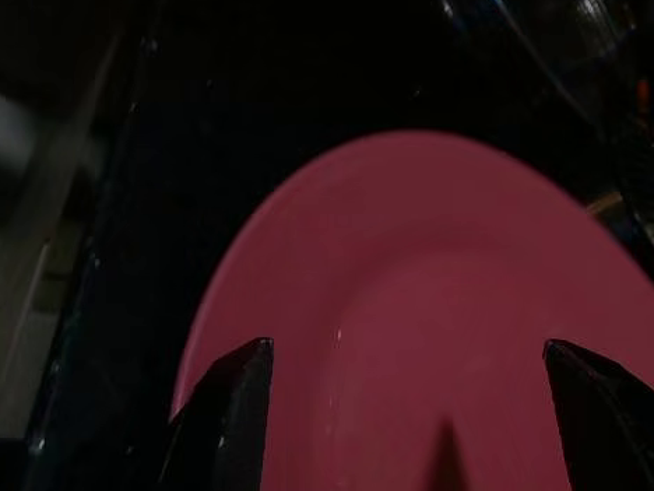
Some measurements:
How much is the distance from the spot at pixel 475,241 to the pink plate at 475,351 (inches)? ~1.6 inches
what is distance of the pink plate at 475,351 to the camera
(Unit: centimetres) The camera is 17.4 centimetres from the pink plate at 475,351.
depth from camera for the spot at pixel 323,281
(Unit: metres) Its depth is about 0.146 metres.
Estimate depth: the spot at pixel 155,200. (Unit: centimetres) Roughly 14.6 centimetres.
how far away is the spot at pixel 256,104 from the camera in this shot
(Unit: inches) 7.5 inches.
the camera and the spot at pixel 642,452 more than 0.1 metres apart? no
